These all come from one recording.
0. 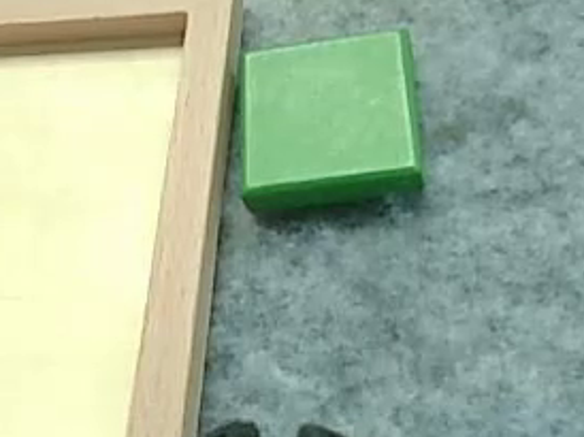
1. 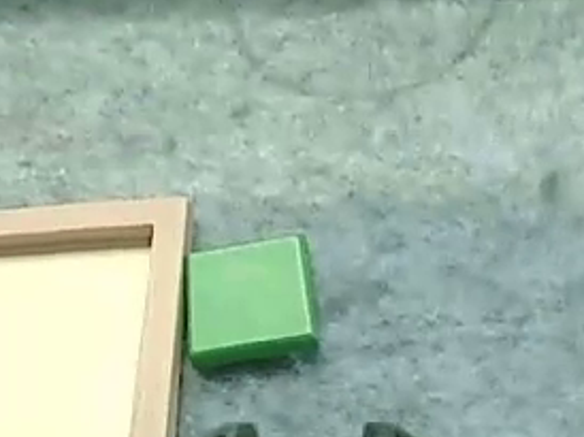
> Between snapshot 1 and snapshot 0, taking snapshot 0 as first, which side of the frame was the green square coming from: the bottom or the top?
The top.
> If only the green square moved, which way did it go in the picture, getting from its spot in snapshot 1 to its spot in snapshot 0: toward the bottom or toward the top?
Toward the top.
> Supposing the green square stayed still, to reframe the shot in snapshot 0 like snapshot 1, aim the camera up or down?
Up.
